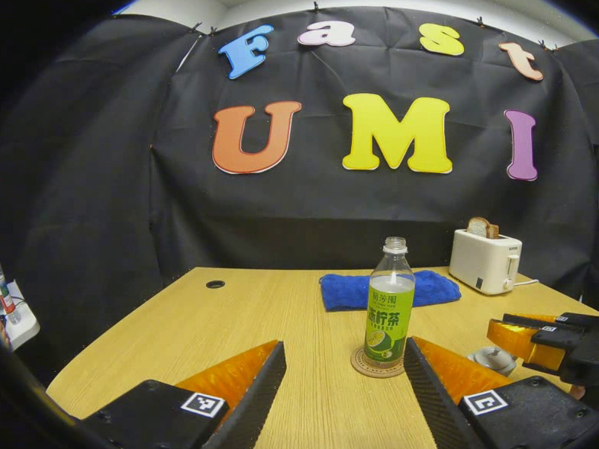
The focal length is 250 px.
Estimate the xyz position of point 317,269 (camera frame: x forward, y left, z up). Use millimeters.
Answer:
(713, -51, -152)

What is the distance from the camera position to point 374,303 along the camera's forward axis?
0.268m

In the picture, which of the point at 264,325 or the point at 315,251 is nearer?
the point at 264,325

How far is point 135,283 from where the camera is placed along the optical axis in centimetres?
66.9

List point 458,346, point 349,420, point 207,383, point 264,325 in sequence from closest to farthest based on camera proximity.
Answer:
point 207,383 < point 349,420 < point 458,346 < point 264,325

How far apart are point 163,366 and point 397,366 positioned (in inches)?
13.73

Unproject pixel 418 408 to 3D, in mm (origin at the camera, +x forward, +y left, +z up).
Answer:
(182, -128, -246)

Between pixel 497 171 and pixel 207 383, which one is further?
pixel 497 171

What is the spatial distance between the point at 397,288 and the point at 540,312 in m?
0.450

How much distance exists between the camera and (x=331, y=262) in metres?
0.703

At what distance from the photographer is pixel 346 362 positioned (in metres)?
0.295

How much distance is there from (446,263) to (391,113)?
565 mm

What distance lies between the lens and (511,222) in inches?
22.45

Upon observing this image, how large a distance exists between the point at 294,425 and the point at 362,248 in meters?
0.565

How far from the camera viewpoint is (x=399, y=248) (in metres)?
0.256

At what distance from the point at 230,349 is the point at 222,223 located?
1.586 ft

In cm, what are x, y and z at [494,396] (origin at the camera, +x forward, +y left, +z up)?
(4.5, -6.8, -7.1)

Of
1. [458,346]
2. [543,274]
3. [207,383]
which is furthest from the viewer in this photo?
[543,274]

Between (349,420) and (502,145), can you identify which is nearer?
(349,420)

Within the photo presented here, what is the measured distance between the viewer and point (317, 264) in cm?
71.1

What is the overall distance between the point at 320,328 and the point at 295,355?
0.091 meters

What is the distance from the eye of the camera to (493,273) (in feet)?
1.419

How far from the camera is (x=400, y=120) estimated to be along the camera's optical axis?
0.622 metres
